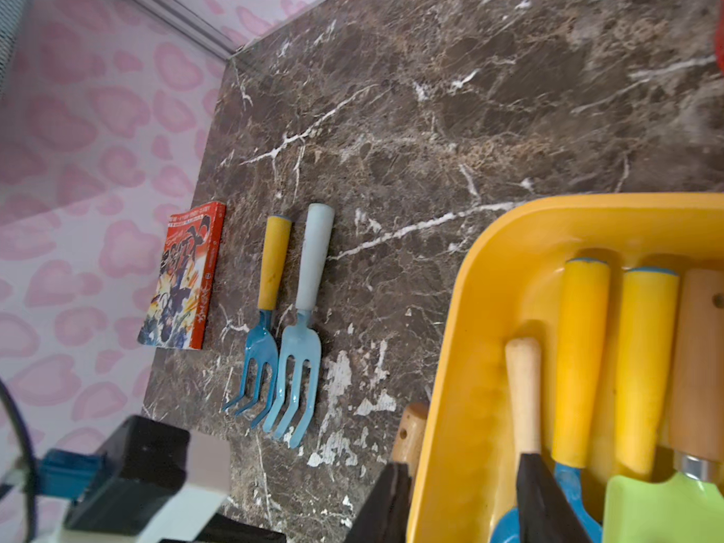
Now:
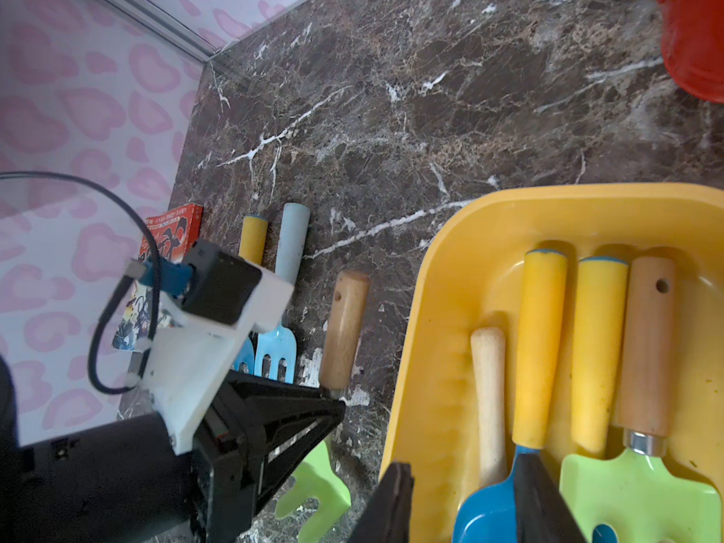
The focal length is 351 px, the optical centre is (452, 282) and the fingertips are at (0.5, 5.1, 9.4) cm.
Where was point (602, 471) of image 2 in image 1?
[650, 495]
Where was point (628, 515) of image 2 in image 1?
[679, 542]
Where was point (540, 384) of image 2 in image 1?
[581, 400]
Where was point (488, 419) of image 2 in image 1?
[524, 433]
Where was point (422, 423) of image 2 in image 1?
[456, 435]
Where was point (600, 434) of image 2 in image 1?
[648, 455]
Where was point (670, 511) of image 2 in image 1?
out of view
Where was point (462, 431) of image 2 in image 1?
[495, 444]
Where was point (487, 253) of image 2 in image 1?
[524, 261]
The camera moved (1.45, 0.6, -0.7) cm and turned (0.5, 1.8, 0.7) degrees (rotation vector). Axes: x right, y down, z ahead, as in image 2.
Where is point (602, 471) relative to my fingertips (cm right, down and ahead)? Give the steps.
Match in image 1: (650, 495)
Lens distortion: small
Corrected for the turn = (650, 495) rotated by (-0.5, -1.8, -0.7) degrees = (639, 493)
Disparity in x = 639 - 602 = 37 px
Pixels from centre = 639 - 452 = 187 px
Depth = (focal length * move right - pixels from centre * move ahead) / disparity = (351 * 1.45 - 187 * (-0.7)) / 37 = (508.95 - (-130.9)) / 37 = 639.85 / 37 = 17.3 cm
Right of the camera ~ 7.4 cm
Down from the camera ~ 8.7 cm
From the fingertips = (right, down, depth) - fingertips = (7.4, 8.7, 17.3) - (0.5, 5.1, 9.4) = (6.9, 3.6, 7.9) cm
Between the fingers? no
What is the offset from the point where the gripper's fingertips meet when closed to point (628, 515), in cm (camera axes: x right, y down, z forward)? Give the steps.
Match in image 1: (679, 542)
Lens distortion: small
Corrected for the turn = (679, 542) rotated by (-0.5, -1.8, -0.7) degrees = (668, 539)
Disparity in x = 668 - 628 = 40 px
Pixels from centre = 668 - 452 = 216 px
Depth = (focal length * move right - pixels from centre * move ahead) / disparity = (351 * 1.45 - 216 * (-0.7)) / 40 = (508.95 - (-151.2)) / 40 = 660.15 / 40 = 16.5 cm
Right of the camera ~ 8.3 cm
Down from the camera ~ 10.2 cm
From the fingertips = (right, down, depth) - fingertips = (8.3, 10.2, 16.5) - (0.5, 5.1, 9.4) = (7.8, 5.1, 7.1) cm
Between the fingers? no
